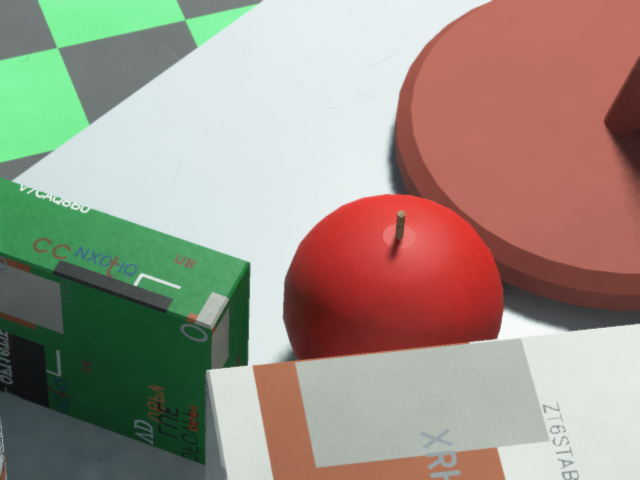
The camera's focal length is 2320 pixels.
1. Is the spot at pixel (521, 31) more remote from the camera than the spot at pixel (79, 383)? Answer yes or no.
yes
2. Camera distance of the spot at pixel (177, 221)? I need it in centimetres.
I'd say 78.5 centimeters.
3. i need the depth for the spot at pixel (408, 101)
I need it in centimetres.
It's 80.3 centimeters away.
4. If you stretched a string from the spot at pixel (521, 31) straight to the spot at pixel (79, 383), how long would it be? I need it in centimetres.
Straight line: 22.0 centimeters.
